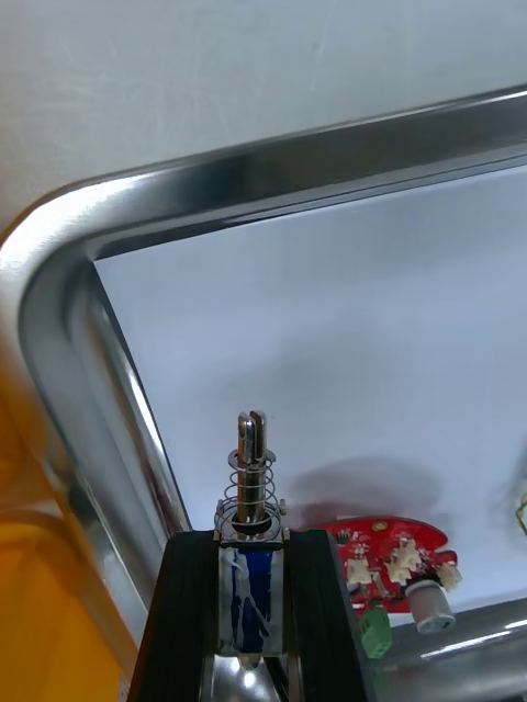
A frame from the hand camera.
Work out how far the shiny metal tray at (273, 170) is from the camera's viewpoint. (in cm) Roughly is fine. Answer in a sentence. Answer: The camera sees the shiny metal tray at (273, 170) at a depth of 10 cm.
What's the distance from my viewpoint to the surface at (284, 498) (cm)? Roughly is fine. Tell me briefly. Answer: The surface at (284, 498) is at a depth of 17 cm.
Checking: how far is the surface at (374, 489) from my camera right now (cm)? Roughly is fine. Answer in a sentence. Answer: The distance from the camera to the surface at (374, 489) is 17 cm.
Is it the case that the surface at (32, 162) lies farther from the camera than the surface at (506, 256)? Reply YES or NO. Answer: NO
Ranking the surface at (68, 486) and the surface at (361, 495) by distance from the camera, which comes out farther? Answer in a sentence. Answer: In this photo, of the surface at (68, 486) and the surface at (361, 495), the more distant one is the surface at (361, 495).
